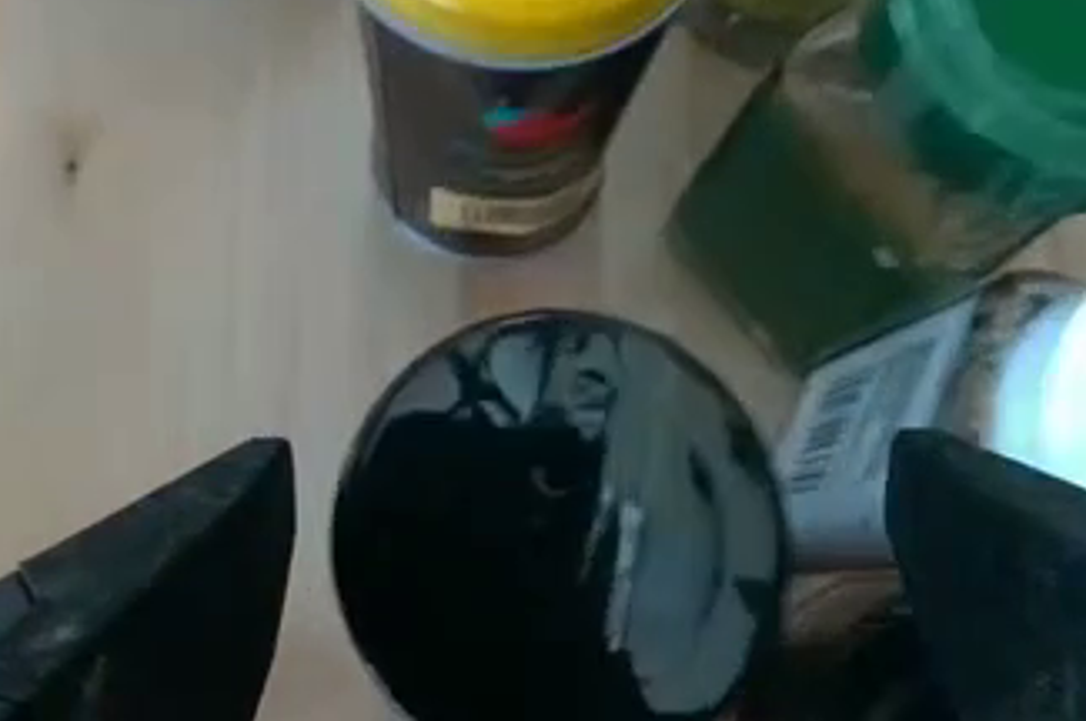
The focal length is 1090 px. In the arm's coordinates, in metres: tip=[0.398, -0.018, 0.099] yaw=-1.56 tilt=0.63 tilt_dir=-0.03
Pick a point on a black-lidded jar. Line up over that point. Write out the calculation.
Black-lidded jar: pixel (553, 555)
Spot straight below the gripper: (578, 478)
Error right in the image ~ -0.003 m
Error up in the image ~ -0.007 m
Image right, in the arm's axes = (cos(yaw), sin(yaw)) = (cos(-1.56), sin(-1.56)) = (0.011, -1.000)
Image up, in the arm's axes = (-sin(yaw), cos(yaw)) = (1.000, 0.011)
Move = error right * image right + error up * image up = -0.003 * (0.011, -1.000) + (-0.007) * (1.000, 0.011) = (-0.007, 0.003) m
Goal = tip + move = (0.398, -0.018) + (-0.007, 0.003) = (0.391, -0.015) m
Length of the move = sqrt((-0.007)**2 + 0.003**2) = 0.008 m
Lined up before the move (within 0.02 m)? 0.008 < 0.02, so yes
